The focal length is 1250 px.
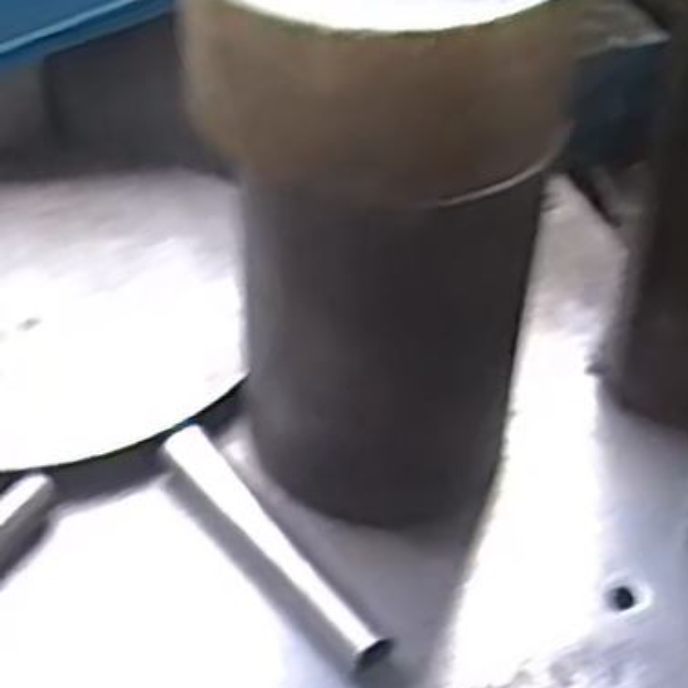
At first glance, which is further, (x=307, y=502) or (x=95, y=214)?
(x=95, y=214)

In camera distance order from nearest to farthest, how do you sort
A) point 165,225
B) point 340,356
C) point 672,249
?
point 340,356 < point 672,249 < point 165,225

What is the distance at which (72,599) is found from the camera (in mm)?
559

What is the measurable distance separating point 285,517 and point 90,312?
176 millimetres

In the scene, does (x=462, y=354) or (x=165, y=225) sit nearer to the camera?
(x=462, y=354)

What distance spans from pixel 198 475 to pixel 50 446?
0.248 ft

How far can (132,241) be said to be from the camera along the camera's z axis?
2.300 ft

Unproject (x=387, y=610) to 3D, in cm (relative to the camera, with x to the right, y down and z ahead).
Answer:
(1.9, 11.6, 53.5)

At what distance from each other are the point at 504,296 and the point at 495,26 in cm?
16.1

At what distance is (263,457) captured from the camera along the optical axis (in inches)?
23.85

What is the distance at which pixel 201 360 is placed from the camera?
634mm

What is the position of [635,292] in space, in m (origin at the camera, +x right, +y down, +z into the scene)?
(0.145, -0.025, 0.617)

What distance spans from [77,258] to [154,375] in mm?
104

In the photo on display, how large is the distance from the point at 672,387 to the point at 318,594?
0.711 ft

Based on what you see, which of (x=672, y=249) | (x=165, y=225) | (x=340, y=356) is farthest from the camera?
(x=165, y=225)

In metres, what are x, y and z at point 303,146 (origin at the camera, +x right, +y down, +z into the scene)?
(-0.014, -0.070, 0.447)

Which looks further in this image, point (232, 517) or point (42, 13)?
point (42, 13)

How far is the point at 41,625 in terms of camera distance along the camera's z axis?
1.799ft

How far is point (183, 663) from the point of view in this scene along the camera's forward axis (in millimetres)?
529

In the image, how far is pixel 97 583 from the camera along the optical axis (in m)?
0.565

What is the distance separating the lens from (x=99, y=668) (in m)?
0.529

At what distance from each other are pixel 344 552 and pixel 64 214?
289 mm

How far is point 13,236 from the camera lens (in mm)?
713
